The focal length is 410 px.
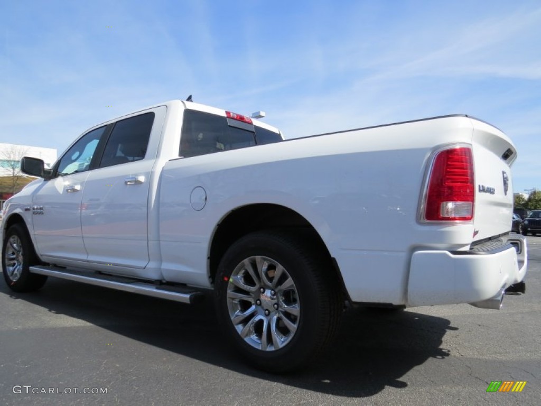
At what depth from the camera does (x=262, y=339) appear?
2752mm

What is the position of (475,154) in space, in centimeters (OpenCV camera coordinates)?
(117, -28, 233)

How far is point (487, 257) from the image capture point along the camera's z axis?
7.13 feet

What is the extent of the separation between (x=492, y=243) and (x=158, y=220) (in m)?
2.52

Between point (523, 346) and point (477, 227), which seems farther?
point (523, 346)

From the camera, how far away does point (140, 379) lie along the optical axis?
106 inches

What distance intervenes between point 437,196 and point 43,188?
4.66 m

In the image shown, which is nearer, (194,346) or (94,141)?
(194,346)

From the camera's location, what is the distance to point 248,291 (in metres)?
2.87

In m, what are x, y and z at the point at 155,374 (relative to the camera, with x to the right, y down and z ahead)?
(-0.79, 1.17, 2.78)

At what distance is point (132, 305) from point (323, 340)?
9.84 ft

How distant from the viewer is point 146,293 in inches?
131

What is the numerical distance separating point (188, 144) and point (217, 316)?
5.57 ft

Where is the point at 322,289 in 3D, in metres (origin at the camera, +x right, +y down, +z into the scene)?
(0.32, 0.54, 2.50)

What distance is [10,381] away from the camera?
270 centimetres

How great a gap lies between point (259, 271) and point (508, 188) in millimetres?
2005

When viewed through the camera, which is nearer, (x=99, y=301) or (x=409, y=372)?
(x=409, y=372)

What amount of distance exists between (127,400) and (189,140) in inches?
91.3

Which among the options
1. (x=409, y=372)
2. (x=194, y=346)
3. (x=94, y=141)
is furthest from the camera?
(x=94, y=141)

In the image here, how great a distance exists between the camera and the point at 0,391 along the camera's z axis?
8.39ft

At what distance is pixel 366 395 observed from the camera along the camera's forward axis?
245 cm

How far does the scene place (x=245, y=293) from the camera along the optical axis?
292 centimetres

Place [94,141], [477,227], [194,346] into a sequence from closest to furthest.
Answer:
[477,227] → [194,346] → [94,141]
